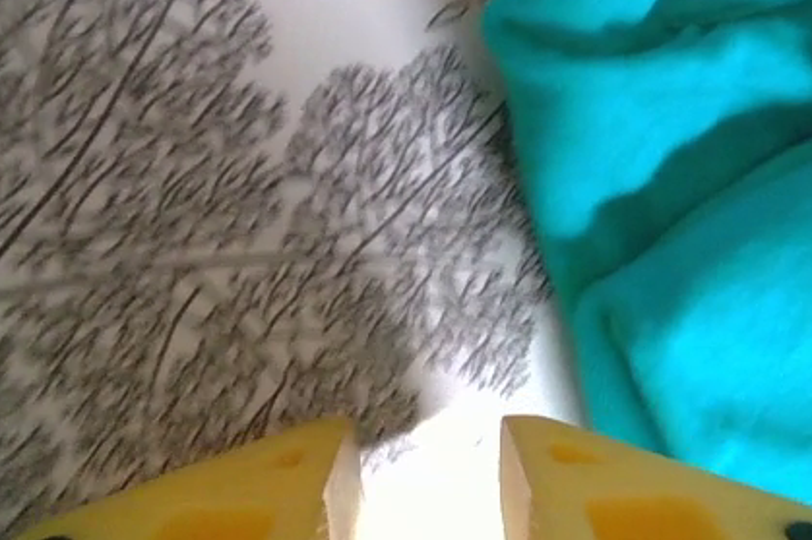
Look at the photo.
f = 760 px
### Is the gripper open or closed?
Open

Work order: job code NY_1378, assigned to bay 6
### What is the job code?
NY_1378

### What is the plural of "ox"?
Oxen

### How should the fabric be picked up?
Pinch a raised fold gently

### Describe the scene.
A crumpled piece of teal fabric lies on the right, on a white surface printed with dark, tree-like patterns. Two yellow gripper fingers reach in from the bottom edge, and shadows fall across parts of the surface.

### If you want to line up with the teal shirt located at (795,211), is it a left or a right move? Answer in a sentence.
From the hand's current position, the teal shirt located at (795,211) is to the right.

### To point directly at the teal shirt located at (795,211), which way does the arm need to shift in the wrist camera view, upward or downward? Answer in a sentence.
Aiming the end effector at the teal shirt located at (795,211) requires, in the camera image, a move up.

